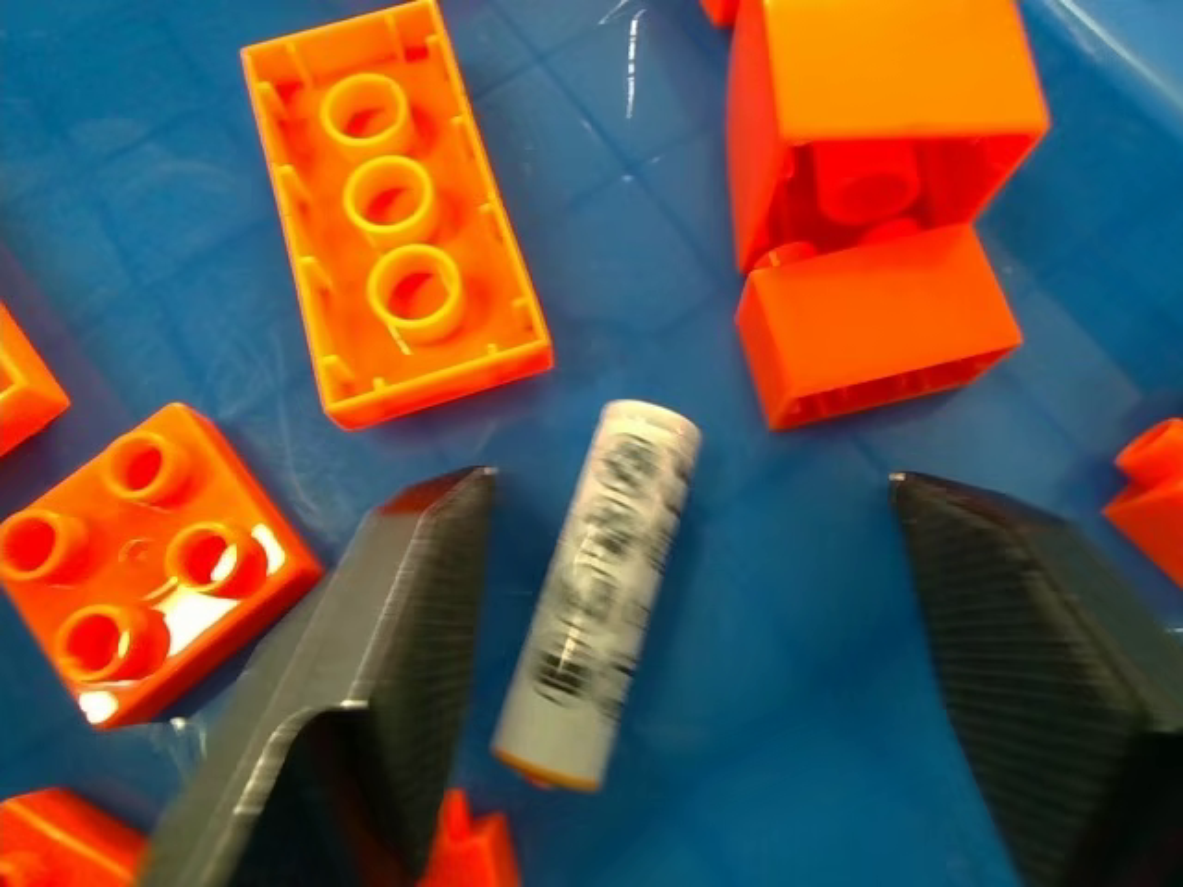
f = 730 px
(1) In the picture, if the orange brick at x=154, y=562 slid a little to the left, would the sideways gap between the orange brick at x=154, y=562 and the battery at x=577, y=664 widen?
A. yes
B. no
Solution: A
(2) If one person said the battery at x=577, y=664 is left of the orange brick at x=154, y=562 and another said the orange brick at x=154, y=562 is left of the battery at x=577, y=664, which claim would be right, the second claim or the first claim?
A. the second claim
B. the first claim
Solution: A
